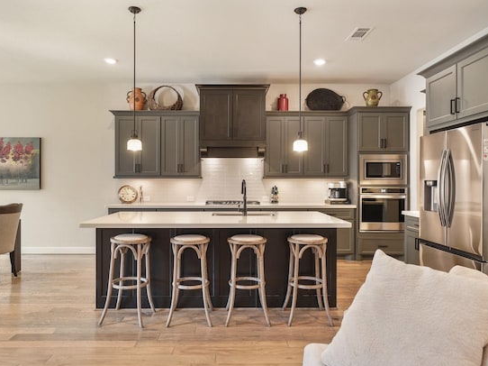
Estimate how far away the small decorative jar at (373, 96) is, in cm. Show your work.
Opposite edges: (362, 94), (382, 94)
True span ≈ 31.3 cm
Apparent span = 382 - 362 = 20 px
Focal length ≈ 370 px
Depth = focal length * true span / apparent span = 370 * 31.3 / 20 = 579.0 cm
